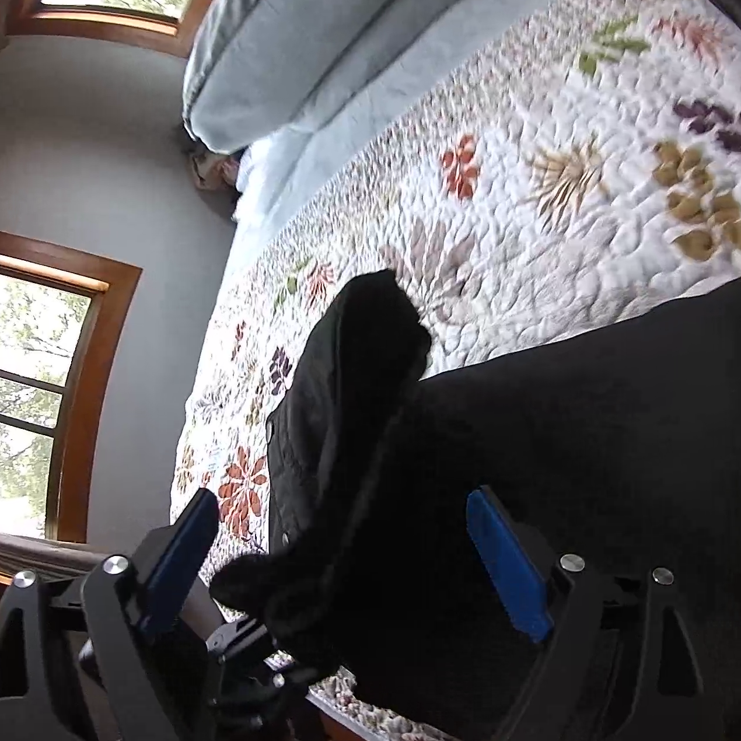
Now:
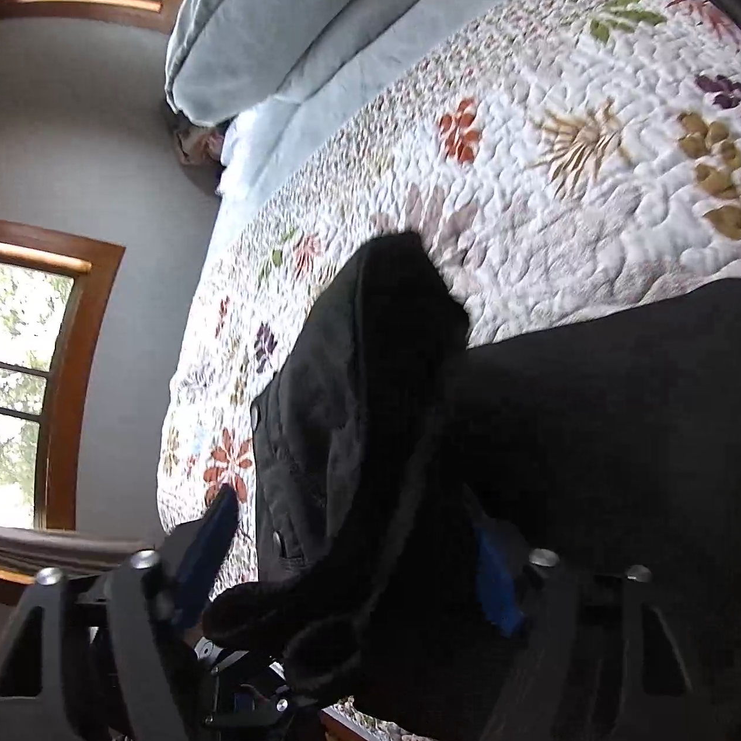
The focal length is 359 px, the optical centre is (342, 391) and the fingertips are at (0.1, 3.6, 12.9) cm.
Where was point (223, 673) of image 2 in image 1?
[230, 660]
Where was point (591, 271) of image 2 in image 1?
[571, 299]
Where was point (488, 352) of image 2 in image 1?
[473, 374]
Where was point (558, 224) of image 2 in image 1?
[543, 256]
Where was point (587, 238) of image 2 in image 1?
[568, 269]
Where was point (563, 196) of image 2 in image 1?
[549, 230]
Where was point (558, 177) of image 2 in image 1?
[545, 212]
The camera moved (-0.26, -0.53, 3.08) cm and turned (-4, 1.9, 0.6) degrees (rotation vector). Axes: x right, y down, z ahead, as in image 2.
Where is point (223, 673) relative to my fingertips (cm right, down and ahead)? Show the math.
In image 1: (230, 660)
Lens distortion: too large to triangulate
Estimated depth ≈ 16.9 cm
Right of the camera ≈ -7.7 cm
Down from the camera ≈ 18.3 cm
From the fingertips = (right, down, depth) - fingertips = (-7.7, 18.3, 16.9) - (0.1, 3.6, 12.9) = (-7.8, 14.7, 4.0) cm
Between the fingers? no
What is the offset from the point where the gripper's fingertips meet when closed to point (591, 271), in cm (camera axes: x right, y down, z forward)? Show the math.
In image 1: (571, 299)
Lens distortion: too large to triangulate
Estimated depth ≈ 16.2 cm
Right of the camera ≈ 14.4 cm
Down from the camera ≈ -6.9 cm
From the fingertips = (right, down, depth) - fingertips = (14.4, -6.9, 16.2) - (0.1, 3.6, 12.9) = (14.3, -10.5, 3.3) cm
Between the fingers? no
